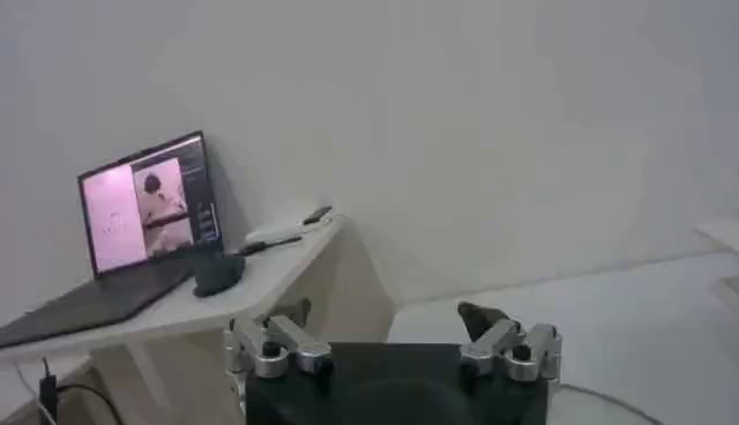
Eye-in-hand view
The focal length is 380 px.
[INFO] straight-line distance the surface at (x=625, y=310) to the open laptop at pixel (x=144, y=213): 92 cm
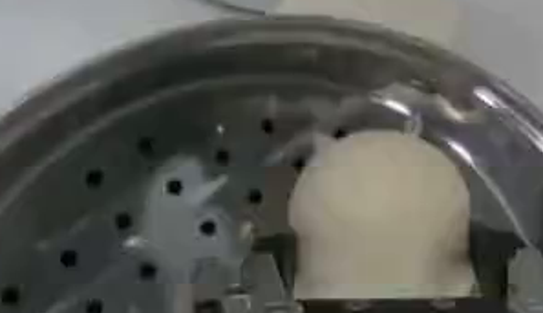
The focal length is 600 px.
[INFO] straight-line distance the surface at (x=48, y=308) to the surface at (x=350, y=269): 14 cm
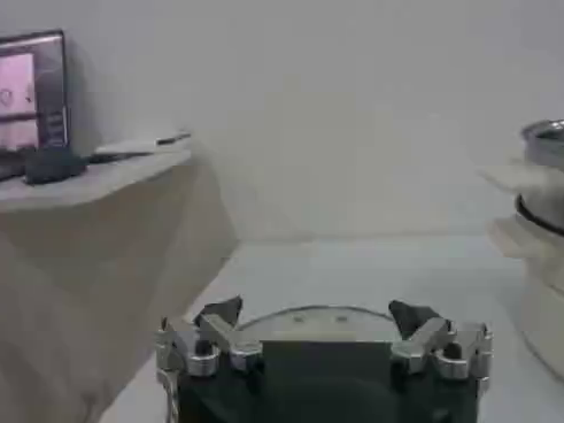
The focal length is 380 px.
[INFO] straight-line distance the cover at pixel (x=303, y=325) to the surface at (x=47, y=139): 63 cm
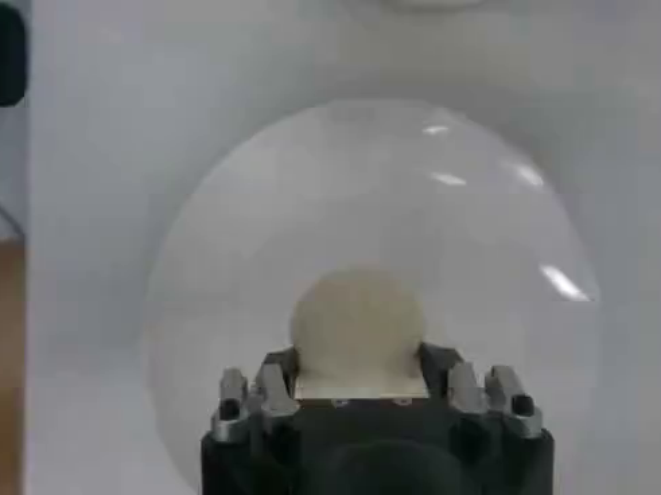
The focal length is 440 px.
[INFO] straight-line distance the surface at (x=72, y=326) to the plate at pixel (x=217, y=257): 10 cm
